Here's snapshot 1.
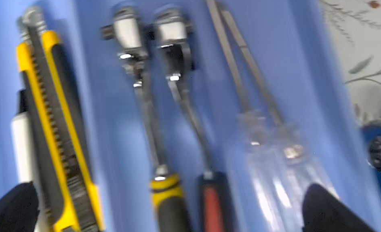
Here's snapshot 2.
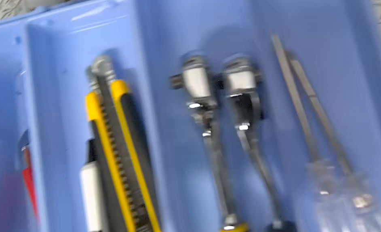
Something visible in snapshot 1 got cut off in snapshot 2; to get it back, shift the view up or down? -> down
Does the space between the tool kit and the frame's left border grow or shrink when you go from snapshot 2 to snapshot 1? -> shrink
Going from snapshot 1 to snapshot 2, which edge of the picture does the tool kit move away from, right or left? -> left
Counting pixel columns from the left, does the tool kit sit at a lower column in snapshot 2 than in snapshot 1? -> no
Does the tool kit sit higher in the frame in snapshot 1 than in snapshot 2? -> yes
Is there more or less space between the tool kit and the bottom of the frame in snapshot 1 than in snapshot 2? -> more
